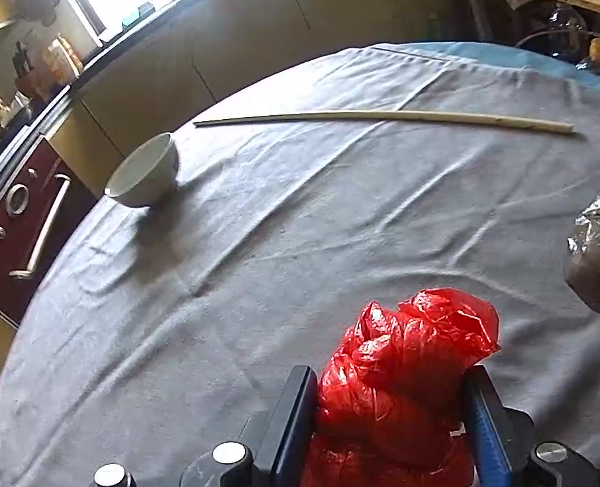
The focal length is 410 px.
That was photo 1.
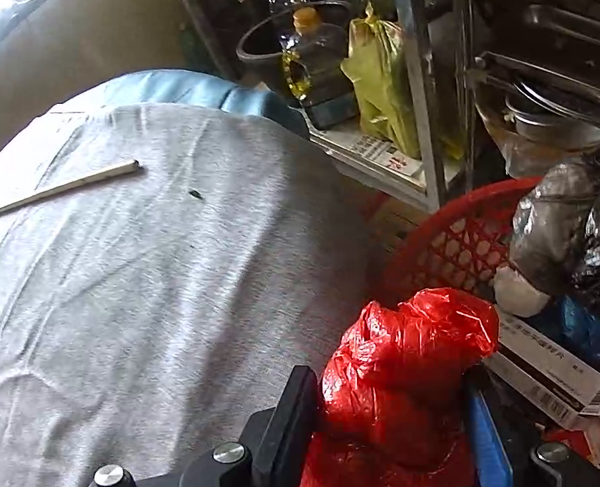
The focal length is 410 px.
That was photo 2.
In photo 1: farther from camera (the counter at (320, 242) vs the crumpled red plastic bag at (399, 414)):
the counter
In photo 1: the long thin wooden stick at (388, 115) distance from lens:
403 millimeters
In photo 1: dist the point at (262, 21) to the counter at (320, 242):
1255 millimeters
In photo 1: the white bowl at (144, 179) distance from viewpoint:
467 millimeters
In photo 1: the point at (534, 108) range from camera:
317 millimeters
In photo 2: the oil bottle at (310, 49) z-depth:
714 millimeters
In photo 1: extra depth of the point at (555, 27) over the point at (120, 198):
274 millimeters
